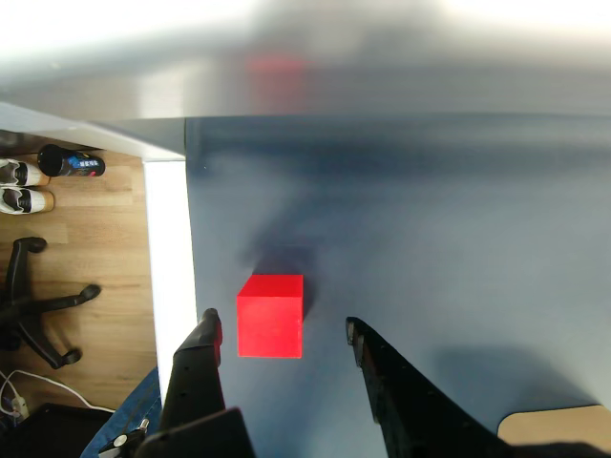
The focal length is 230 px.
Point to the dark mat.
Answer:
(429, 239)

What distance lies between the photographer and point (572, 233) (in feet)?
0.519

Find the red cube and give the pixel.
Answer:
(271, 315)

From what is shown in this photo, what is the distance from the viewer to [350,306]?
0.563ft
